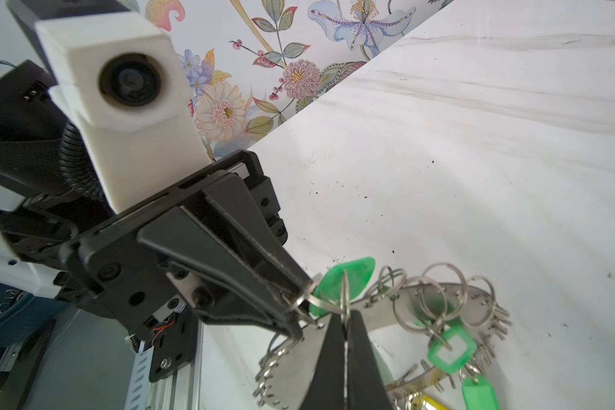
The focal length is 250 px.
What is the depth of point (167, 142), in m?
0.119
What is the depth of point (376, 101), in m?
0.448
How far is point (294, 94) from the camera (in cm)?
58.6
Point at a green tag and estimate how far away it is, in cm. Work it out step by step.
Location: (479, 393)
Endpoints: (465, 402), (495, 395)
Apparent size = sqrt((495 - 465)^2 + (402 - 395)^2) = 31 px
Physical size: about 2.2 cm
Depth = focal length * physical size / apparent size = 250 * 2.2 / 31 = 17.7 cm
